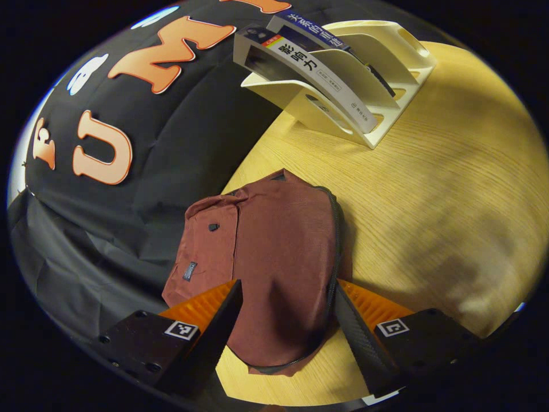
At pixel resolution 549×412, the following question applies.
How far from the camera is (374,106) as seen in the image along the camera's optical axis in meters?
0.22

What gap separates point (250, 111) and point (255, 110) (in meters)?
0.02

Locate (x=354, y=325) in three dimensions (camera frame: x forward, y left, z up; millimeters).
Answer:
(75, -45, -77)

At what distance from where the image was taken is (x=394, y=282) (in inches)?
5.32

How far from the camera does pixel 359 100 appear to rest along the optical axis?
0.19 meters

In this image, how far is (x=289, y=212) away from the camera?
0.681 ft

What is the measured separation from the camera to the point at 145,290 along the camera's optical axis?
0.52 metres

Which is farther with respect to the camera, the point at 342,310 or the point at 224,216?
the point at 224,216

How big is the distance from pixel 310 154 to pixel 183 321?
0.35 m

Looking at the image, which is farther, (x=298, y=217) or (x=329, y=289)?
(x=298, y=217)

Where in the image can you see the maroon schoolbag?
(270, 257)

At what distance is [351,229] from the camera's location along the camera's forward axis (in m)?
0.20

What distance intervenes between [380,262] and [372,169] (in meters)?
0.13

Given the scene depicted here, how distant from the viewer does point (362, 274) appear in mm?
167

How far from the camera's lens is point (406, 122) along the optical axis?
183mm

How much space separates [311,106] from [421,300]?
285mm

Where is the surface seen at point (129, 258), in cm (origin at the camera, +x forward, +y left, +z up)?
(58.2, 63.7, -25.3)

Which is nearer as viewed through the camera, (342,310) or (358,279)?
(342,310)
